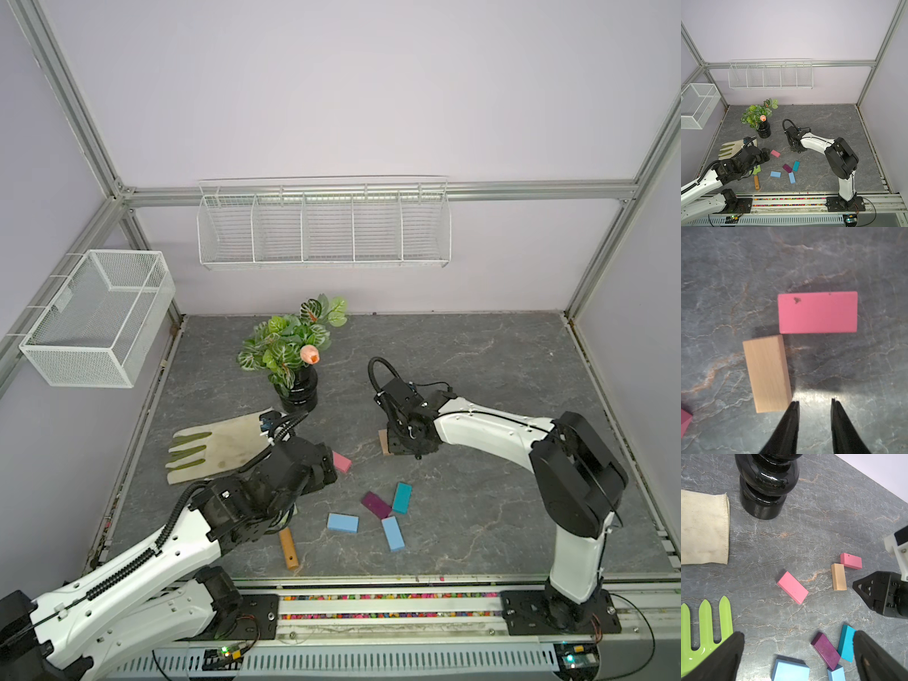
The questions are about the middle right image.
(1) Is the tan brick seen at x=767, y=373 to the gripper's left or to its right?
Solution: Left.
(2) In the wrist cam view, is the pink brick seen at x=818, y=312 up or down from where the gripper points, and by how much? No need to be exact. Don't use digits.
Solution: Six centimetres up.
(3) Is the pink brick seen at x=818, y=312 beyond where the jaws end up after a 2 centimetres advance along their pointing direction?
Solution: Yep.
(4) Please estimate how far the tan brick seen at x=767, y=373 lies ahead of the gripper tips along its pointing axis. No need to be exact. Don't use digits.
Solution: Two centimetres.
